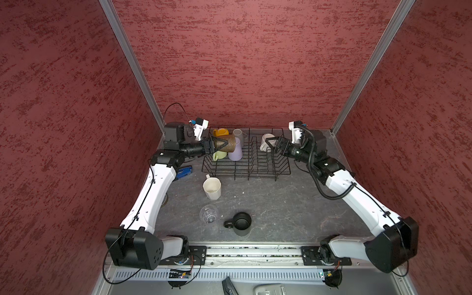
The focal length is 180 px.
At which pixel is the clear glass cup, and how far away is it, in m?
(209, 214), 0.862 m
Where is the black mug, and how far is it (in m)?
(241, 223), 0.834 m
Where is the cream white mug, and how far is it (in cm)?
(212, 186), 90.2 cm
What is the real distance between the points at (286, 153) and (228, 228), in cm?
43.9
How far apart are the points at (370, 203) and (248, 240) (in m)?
0.529
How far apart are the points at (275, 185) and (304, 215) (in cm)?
20.1
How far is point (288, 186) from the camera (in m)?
0.969
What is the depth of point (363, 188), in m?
0.494
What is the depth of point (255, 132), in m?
1.222
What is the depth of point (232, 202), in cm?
90.9
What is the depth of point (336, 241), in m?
0.621
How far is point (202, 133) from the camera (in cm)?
65.9
